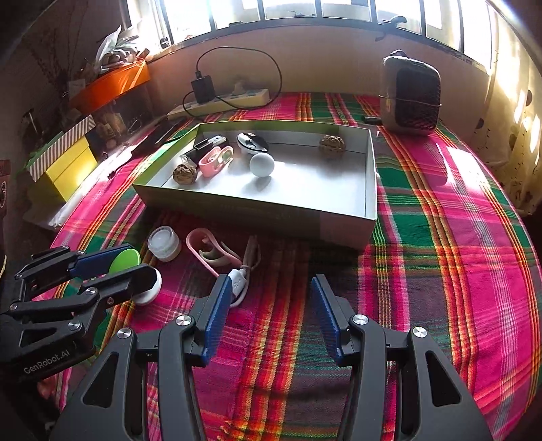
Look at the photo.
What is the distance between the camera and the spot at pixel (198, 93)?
40.9 centimeters, roughly.

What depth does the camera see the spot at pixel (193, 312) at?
8.4 centimeters.

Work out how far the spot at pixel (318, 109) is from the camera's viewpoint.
36.3 centimeters or so.

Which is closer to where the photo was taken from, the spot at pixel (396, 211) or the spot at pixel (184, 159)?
The spot at pixel (396, 211) is closer to the camera.

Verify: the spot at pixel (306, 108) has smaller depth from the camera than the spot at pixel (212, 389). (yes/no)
No.

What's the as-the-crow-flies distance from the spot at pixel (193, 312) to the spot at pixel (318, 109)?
Around 41.4 centimeters, point to point.

